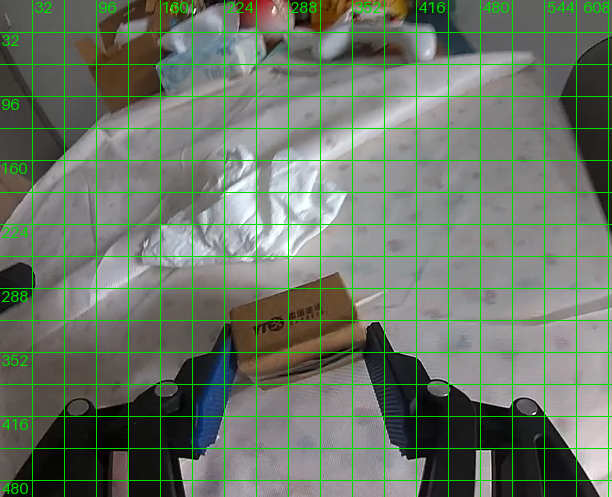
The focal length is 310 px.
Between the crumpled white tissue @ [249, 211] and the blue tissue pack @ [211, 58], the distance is 29.8 cm.
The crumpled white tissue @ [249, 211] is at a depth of 16.2 cm.
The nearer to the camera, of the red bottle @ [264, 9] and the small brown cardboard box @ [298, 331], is the small brown cardboard box.
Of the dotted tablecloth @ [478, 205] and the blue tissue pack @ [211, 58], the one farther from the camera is the blue tissue pack.
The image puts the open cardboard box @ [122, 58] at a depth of 37.6 cm.
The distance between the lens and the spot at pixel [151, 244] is 17.3 cm.
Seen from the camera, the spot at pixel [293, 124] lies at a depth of 22.5 cm.
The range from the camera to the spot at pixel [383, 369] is 9.4 cm.
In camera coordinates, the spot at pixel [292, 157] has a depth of 17.2 cm.
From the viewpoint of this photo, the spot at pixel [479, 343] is 11.8 cm away.
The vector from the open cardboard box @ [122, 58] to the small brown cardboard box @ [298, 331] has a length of 52.4 cm.
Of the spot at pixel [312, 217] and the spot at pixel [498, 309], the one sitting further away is the spot at pixel [312, 217].
